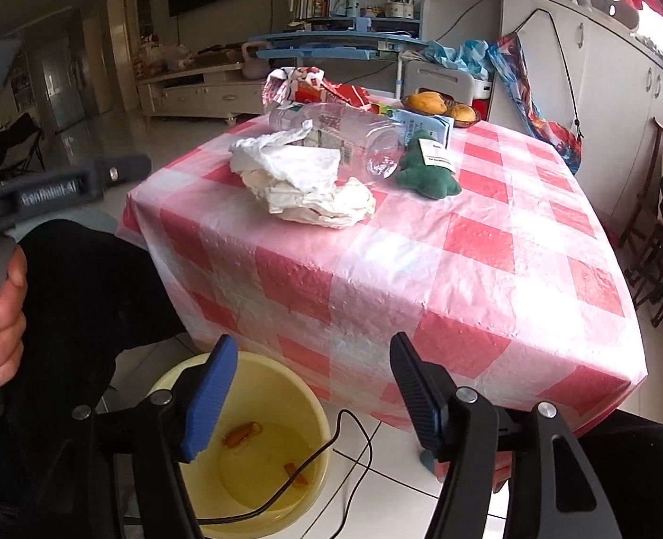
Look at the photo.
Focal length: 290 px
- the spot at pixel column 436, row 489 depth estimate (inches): 15
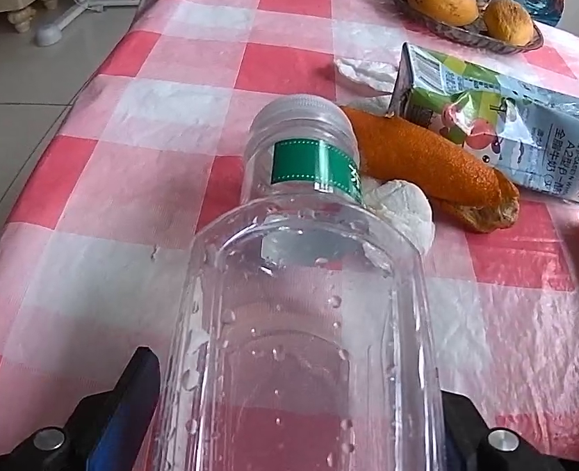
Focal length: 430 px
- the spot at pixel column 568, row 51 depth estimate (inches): 13
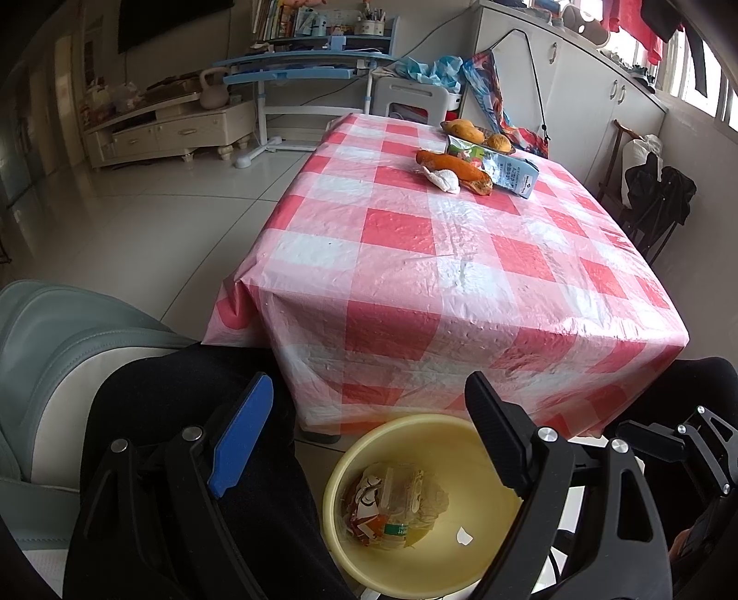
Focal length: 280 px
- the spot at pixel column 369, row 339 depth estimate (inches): 7
